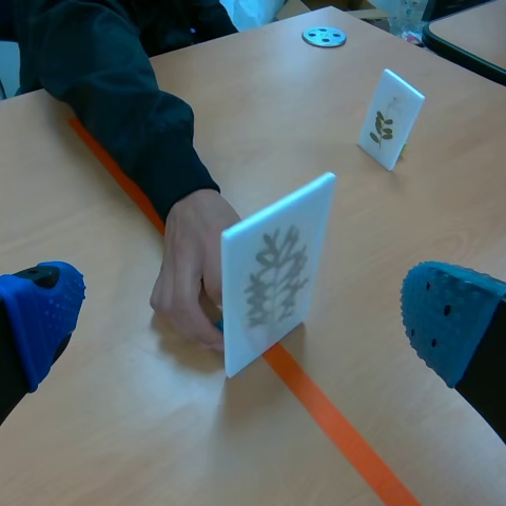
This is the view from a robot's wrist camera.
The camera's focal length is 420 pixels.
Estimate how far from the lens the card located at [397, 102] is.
Approximately 17.5 in.
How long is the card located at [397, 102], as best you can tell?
Approximately 3.4 in.
